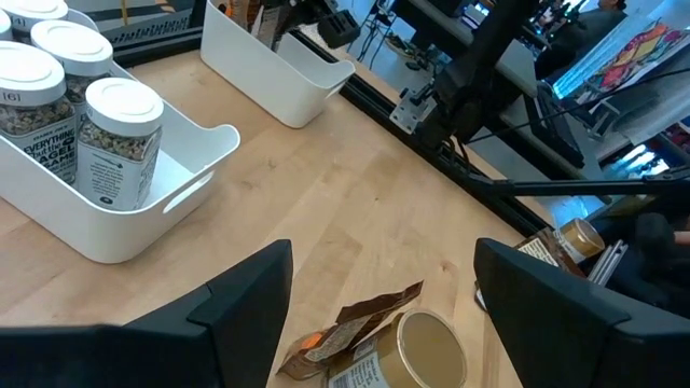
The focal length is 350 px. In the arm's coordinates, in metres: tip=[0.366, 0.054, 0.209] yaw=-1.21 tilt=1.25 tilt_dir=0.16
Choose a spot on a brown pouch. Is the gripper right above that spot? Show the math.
Brown pouch: at (315, 349)
Spot straight below the gripper: below the picture
Gap right in the picture ≈ 0.049 m
Gap up in the picture ≈ 0.040 m
Picture right, in the arm's axes = (cos(yaw), sin(yaw)) = (cos(-1.21), sin(-1.21)) = (0.353, -0.936)
Picture up, in the arm's axes = (-sin(yaw), cos(yaw)) = (0.936, 0.353)
Move = gap right · picture right + gap up · picture up = 0.049 · (0.353, -0.936) + 0.040 · (0.936, 0.353) = (0.055, -0.032) m
Target = tip + move = (0.366, 0.054) + (0.055, -0.032) = (0.421, 0.022) m
Length of the move = √(0.055² + (-0.032)²) = 0.064 m
Lined up (within 0.02 m)? 0.064 ≥ 0.02, so no
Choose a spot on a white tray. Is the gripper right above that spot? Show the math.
White tray: at (288, 80)
Spot straight below the gripper: below the picture
Gap right in the picture ≈ -0.023 m
Gap up in the picture ≈ 0.360 m
Picture right, in the arm's axes = (cos(yaw), sin(yaw)) = (cos(-1.21), sin(-1.21)) = (0.353, -0.936)
Picture up, in the arm's axes = (-sin(yaw), cos(yaw)) = (0.936, 0.353)
Move = gap right · picture right + gap up · picture up = -0.023 · (0.353, -0.936) + 0.360 · (0.936, 0.353) = (0.329, 0.149) m
Target = tip + move = (0.366, 0.054) + (0.329, 0.149) = (0.695, 0.203) m
Length of the move = √(0.329² + 0.149²) = 0.361 m
Lined up (within 0.02 m)? 0.361 ≥ 0.02, so no
